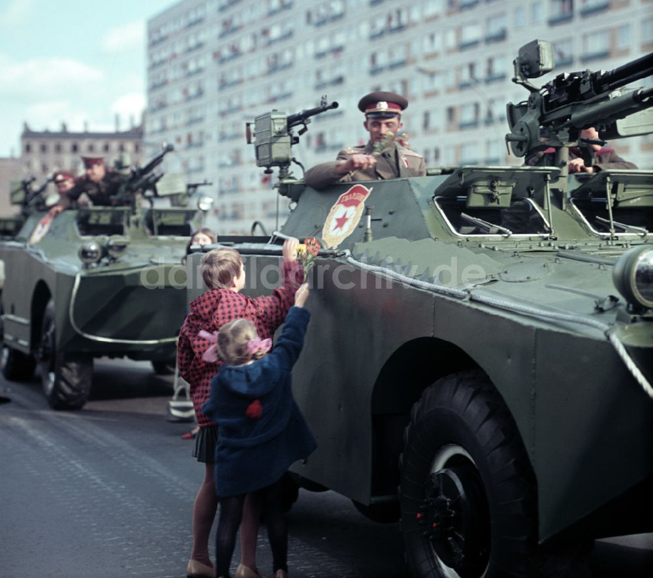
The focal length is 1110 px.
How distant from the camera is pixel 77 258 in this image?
36.6 feet

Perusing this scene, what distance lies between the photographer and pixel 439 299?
4.30m

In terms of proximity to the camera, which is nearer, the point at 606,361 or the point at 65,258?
the point at 606,361

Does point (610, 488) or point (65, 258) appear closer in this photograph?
point (610, 488)

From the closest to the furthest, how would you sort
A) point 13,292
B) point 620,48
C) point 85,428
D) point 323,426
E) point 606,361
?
point 606,361, point 323,426, point 85,428, point 13,292, point 620,48

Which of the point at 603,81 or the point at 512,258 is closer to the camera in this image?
the point at 512,258

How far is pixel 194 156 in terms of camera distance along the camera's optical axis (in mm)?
75750

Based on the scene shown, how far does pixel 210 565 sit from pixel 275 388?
3.36 ft

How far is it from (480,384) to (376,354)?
0.66 meters

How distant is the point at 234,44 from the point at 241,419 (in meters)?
71.6

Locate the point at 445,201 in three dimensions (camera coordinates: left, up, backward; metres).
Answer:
(-0.59, 0.43, -5.48)

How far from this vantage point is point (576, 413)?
3586 millimetres

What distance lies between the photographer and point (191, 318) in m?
5.23

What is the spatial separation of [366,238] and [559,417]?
1925 mm

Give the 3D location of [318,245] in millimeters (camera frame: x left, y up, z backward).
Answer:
(37, 211, -5414)

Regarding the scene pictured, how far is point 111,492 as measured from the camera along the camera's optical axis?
23.1 ft

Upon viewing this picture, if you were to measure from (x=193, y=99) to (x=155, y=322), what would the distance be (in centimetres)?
6841

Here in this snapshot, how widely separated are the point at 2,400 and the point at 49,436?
7.31 feet

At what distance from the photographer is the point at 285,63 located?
6781 cm

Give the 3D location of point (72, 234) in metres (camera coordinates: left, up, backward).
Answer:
(2.80, 0.61, -12.22)

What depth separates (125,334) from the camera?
10781 mm

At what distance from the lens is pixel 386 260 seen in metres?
4.90

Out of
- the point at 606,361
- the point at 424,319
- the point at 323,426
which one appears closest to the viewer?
the point at 606,361
